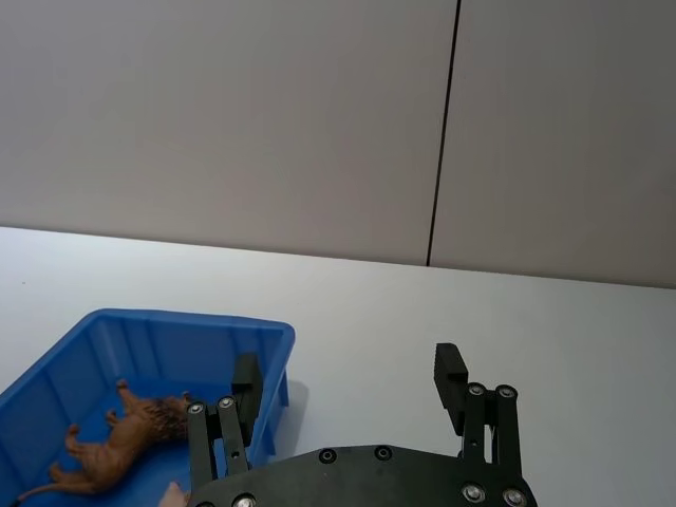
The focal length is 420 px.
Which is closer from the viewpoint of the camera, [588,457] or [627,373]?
[588,457]

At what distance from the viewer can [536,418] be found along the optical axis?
34.9cm

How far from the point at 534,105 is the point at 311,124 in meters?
0.258

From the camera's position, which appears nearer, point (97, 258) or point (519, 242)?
point (519, 242)

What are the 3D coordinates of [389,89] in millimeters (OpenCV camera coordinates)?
(61, -191, 481)

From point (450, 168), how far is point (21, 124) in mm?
596

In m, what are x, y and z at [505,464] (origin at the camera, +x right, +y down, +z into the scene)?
(0.052, 0.065, 0.128)

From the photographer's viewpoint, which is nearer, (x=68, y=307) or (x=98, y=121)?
(x=68, y=307)

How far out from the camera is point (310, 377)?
0.388 metres

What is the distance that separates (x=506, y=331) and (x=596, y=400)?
107mm

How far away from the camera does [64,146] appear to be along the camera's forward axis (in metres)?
0.592

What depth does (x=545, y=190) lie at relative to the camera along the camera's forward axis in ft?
1.633

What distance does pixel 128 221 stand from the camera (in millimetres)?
634

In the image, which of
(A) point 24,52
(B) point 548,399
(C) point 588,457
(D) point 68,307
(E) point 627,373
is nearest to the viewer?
(C) point 588,457

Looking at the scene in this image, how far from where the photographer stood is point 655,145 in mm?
451

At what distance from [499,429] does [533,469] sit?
21.7 cm

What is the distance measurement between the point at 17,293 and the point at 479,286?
22.40 inches

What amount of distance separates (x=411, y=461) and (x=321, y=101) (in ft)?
1.513

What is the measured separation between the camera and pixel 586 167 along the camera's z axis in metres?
0.476

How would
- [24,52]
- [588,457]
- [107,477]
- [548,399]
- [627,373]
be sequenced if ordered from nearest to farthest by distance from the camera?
[107,477]
[588,457]
[548,399]
[627,373]
[24,52]

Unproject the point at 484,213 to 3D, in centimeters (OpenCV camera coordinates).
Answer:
(18.8, -5.1, 52.8)

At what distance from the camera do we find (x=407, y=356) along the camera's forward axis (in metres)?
0.416

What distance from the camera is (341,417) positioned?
0.349 m
